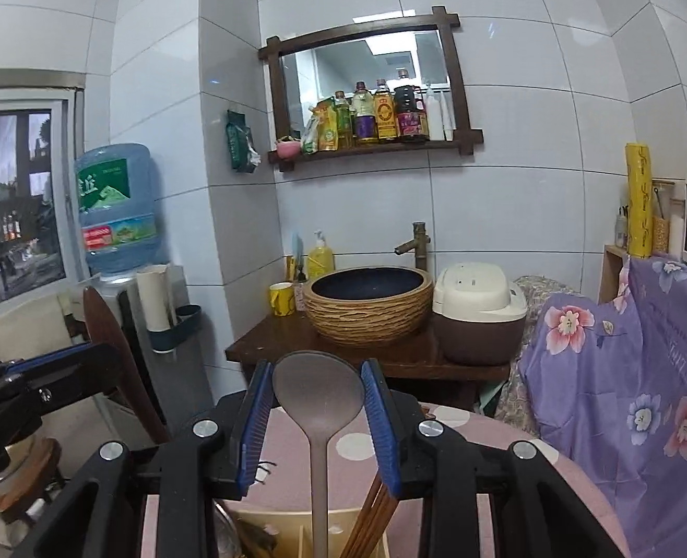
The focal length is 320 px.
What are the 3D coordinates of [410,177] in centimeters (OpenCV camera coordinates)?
(23.6, -35.4, 106.8)

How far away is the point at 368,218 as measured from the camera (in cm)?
115.0

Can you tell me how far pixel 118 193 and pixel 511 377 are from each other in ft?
3.721

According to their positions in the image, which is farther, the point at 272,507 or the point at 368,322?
the point at 368,322

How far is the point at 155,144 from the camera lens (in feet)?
2.791

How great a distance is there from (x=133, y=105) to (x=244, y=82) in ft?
1.375

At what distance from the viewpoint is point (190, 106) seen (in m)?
0.783

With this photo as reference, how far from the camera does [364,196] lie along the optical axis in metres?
1.130

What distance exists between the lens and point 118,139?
2.933ft

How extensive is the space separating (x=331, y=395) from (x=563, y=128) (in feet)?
4.030

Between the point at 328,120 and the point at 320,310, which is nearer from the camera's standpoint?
the point at 320,310

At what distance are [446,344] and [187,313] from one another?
728 mm

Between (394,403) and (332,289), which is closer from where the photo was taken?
(394,403)

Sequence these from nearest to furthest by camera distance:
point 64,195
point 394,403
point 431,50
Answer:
point 394,403 → point 64,195 → point 431,50

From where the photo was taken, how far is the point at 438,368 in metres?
0.717

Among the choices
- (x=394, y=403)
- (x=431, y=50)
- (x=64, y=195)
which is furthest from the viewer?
(x=431, y=50)

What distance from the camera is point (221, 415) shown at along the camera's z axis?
85mm

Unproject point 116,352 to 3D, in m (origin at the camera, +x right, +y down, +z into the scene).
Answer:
(-0.088, 0.029, 0.100)

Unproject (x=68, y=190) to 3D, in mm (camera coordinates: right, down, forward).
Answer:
(-954, -323, 782)

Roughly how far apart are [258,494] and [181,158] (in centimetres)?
90.4

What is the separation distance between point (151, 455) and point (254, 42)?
141.0cm

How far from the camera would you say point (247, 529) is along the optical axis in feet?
0.692

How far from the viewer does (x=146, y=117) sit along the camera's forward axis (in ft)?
2.738
